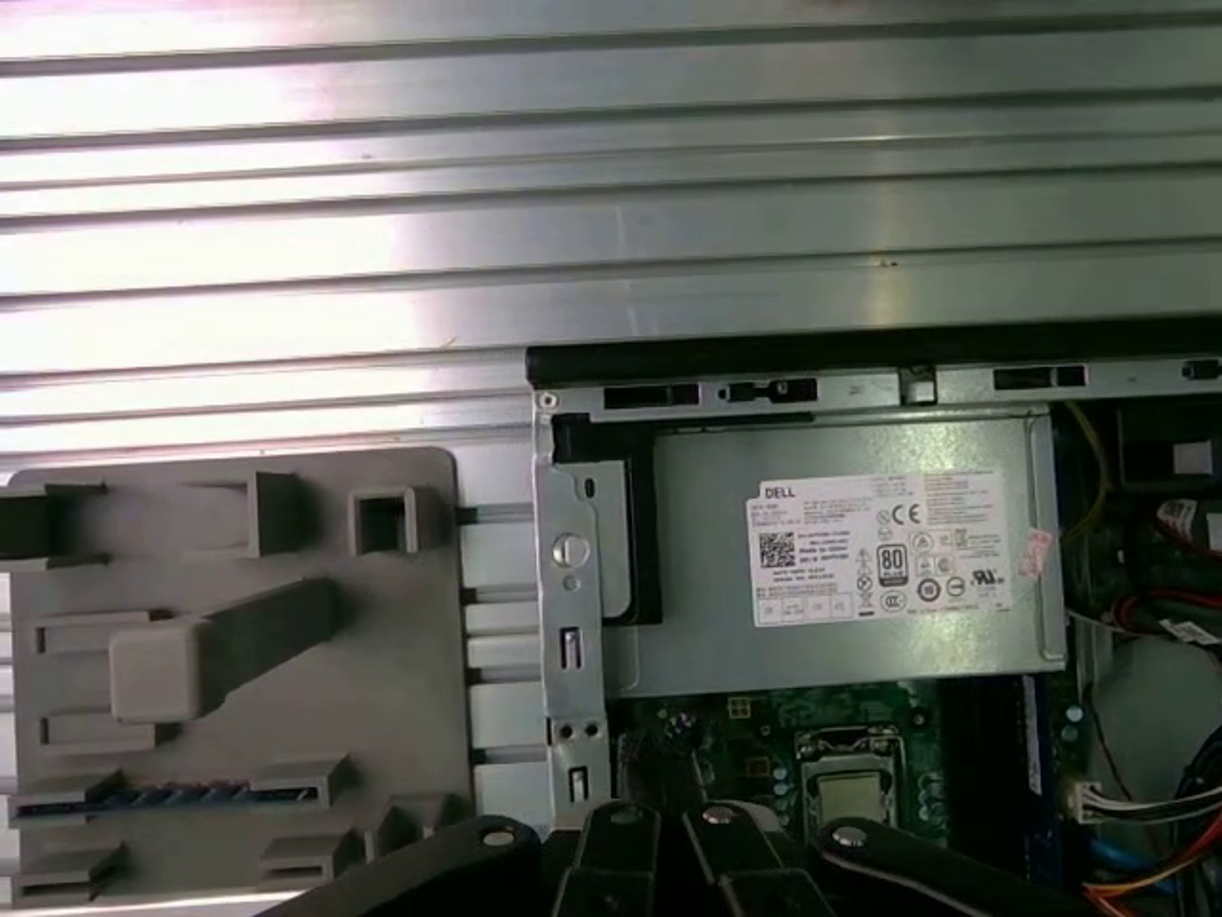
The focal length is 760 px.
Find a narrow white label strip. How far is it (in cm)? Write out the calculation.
Location: (867, 545)
Edge pixels: (751, 555), (1006, 537)
Size in the image = √((1006 - 751)² + (555 - 537)²) = 256 px
True size ≈ 7.6 cm
Distance from the camera = focal length · true size / size in the image = 760 · 7.6 / 256 = 22.6 cm
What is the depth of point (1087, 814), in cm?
33.8
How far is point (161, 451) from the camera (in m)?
0.374
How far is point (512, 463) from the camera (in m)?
0.377
